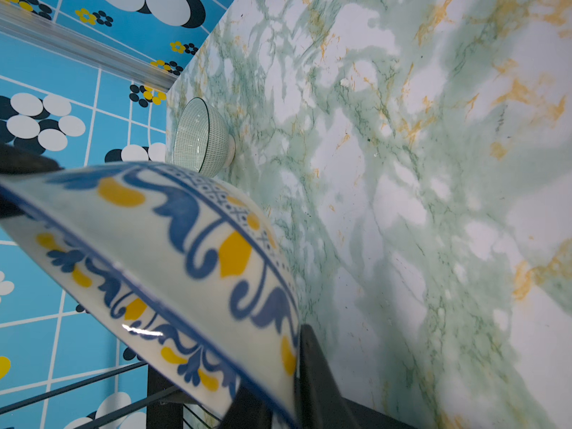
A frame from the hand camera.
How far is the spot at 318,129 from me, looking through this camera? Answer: 24 cm or so.
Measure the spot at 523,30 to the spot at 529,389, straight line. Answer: About 19 cm apart.
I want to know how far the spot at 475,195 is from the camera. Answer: About 15 cm from the camera.
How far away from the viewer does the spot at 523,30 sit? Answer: About 14 cm.
